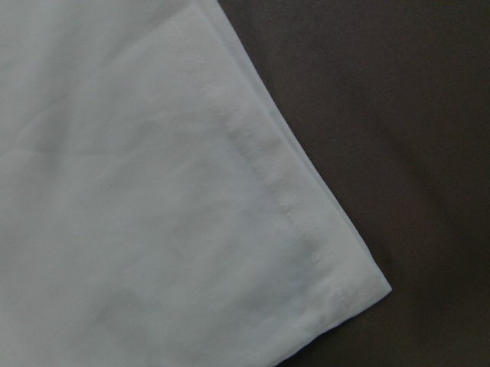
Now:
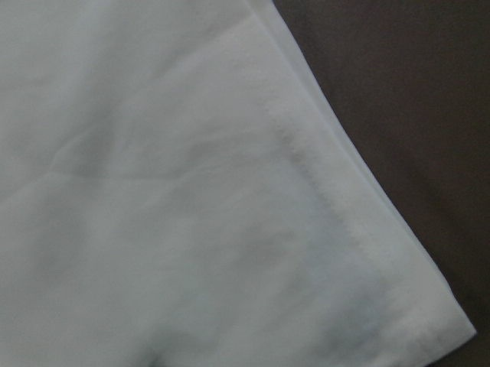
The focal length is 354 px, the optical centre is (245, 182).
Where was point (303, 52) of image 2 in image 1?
[241, 36]
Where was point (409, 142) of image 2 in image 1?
[336, 119]
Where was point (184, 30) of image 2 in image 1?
[133, 17]
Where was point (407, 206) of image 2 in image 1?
[332, 177]
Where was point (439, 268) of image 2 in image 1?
[359, 233]
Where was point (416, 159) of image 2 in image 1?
[341, 134]
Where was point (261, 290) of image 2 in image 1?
[200, 253]
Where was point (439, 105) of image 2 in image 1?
[364, 85]
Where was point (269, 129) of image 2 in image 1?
[210, 108]
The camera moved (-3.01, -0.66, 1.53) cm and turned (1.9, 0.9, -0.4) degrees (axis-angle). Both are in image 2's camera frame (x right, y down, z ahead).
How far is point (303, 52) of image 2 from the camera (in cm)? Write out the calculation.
Match in image 1: (241, 36)
Lens distortion: small
With the camera's turn undone = (241, 36) rotated by (-1.9, -0.9, 0.4) degrees = (236, 49)
Parallax in x = 236 - 303 = -67 px
Pixels from centre = 236 - 245 = -9 px
Depth = (focal length * move right - pixels from centre * move ahead) / parallax = (354 * (-3.01) - (-9) * 1.53) / (-67) = (-1065.54 - (-13.77)) / (-67) = -1051.77 / (-67) = 15.7 cm
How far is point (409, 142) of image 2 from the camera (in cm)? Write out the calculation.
Match in image 1: (336, 119)
Lens distortion: small
With the camera's turn undone = (336, 119) rotated by (-1.9, -0.9, 0.4) degrees = (330, 132)
Parallax in x = 330 - 409 = -79 px
Pixels from centre = 330 - 245 = 85 px
Depth = (focal length * move right - pixels from centre * move ahead) / parallax = (354 * (-3.01) - 85 * 1.53) / (-79) = (-1065.54 - 130.05) / (-79) = -1195.59 / (-79) = 15.1 cm
